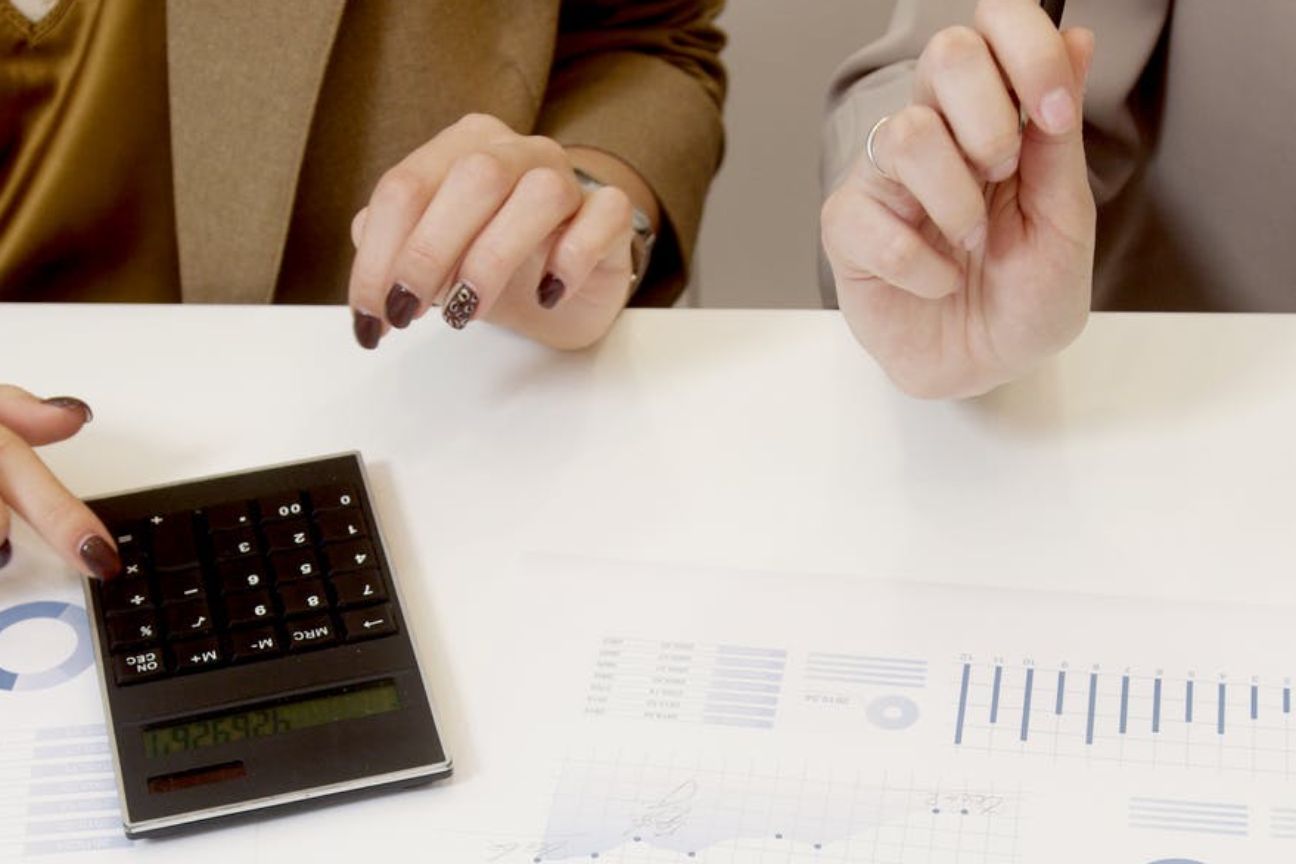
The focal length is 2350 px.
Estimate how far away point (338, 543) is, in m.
0.672
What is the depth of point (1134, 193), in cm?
92.3
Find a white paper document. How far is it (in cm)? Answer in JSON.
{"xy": [972, 842], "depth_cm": 59.9}
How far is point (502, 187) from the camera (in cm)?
72.8
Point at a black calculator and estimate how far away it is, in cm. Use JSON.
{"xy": [257, 649], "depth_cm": 64.3}
